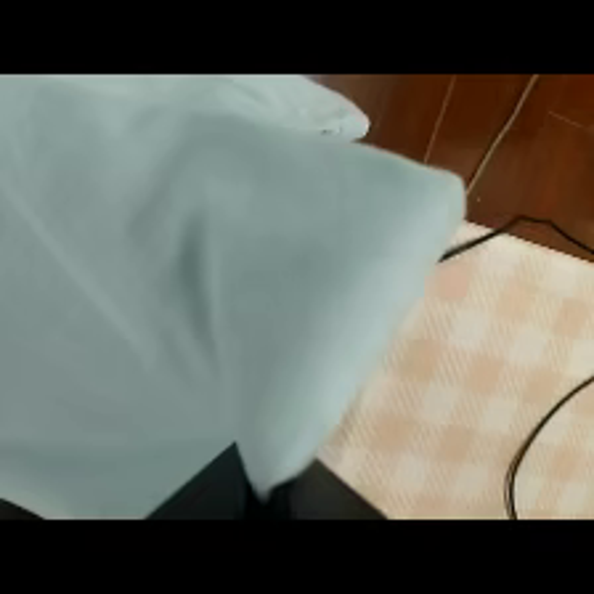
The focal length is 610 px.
Q: What's the depth of the point at (x=194, y=486) in this frame (cm)? No need to be exact. Number only.
A: 15
Q: Estimate how far from the lens the point at (x=295, y=489) is. (in cm) No need to be exact. Number only.
A: 15
Q: How far is the point at (x=285, y=470) from where the picture was taken (cm)? No need to be exact. Number only.
A: 16
